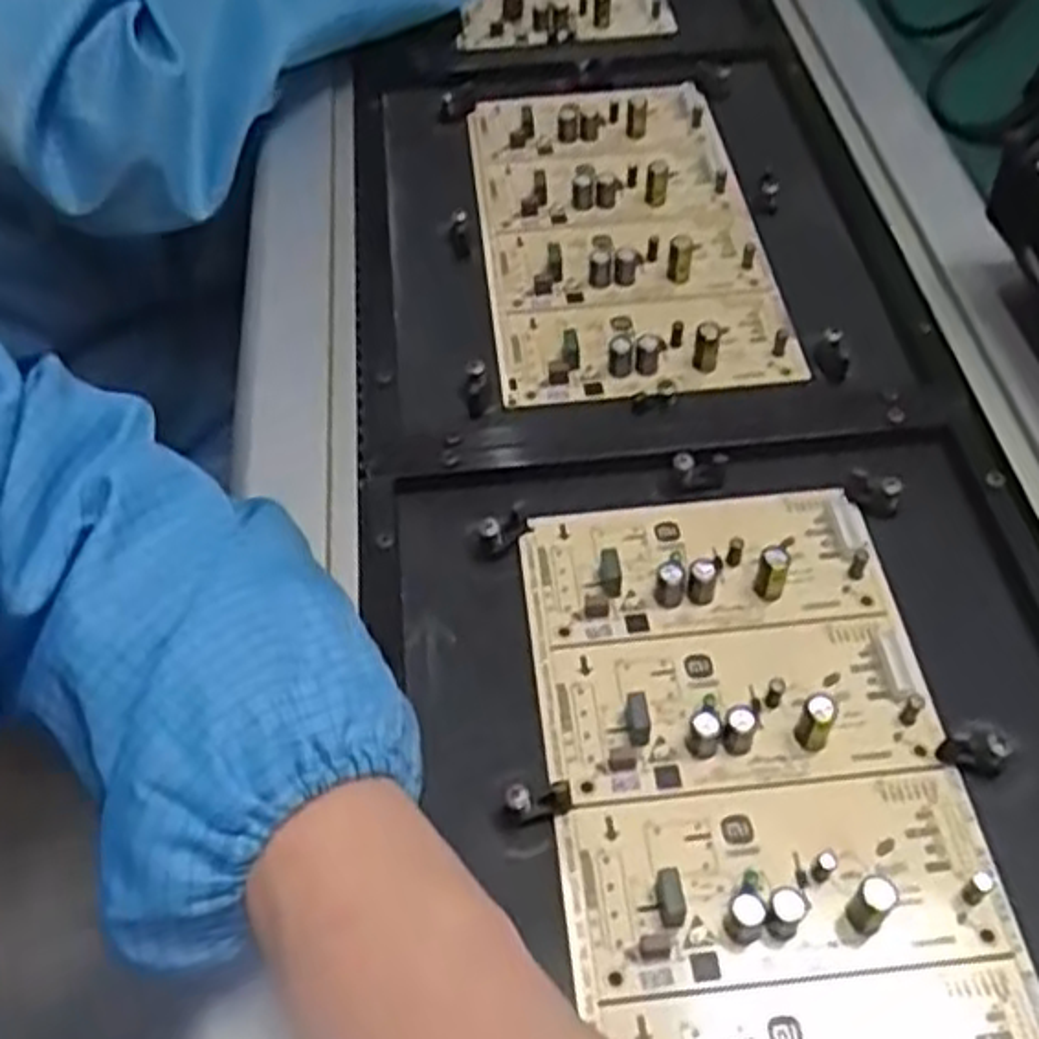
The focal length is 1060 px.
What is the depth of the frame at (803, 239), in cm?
52.1
